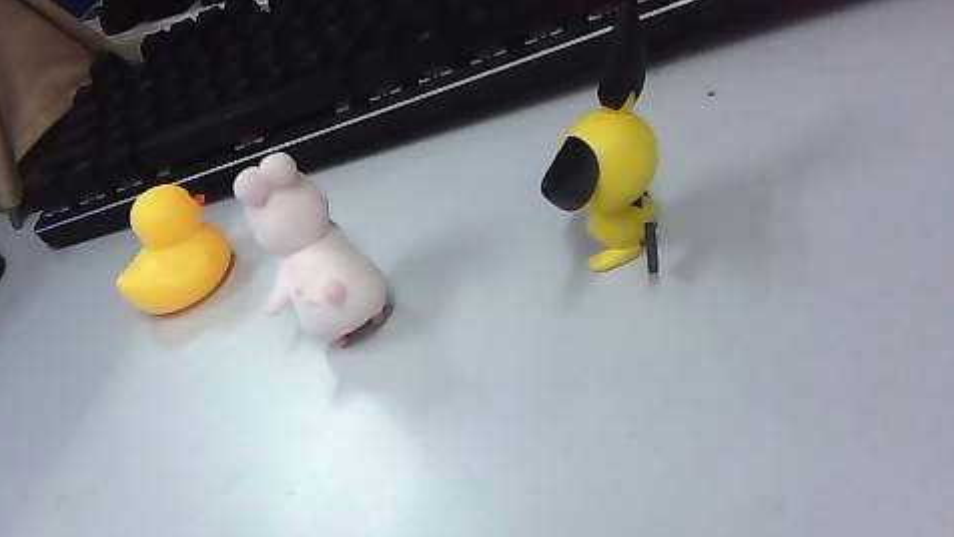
Operator: Does the duck fit in 3 inches of space side to side?
Options: Yes | No
Robot: Yes
Operator: Find the distance between the duck and the camera.
Options: 10.1 inches | 6.9 inches | 14.8 inches
Robot: 14.8 inches
Operator: How far is the pink rabbit from where the picture was taken?
Options: 12.1 inches | 6.9 inches | 21.3 inches
Robot: 12.1 inches
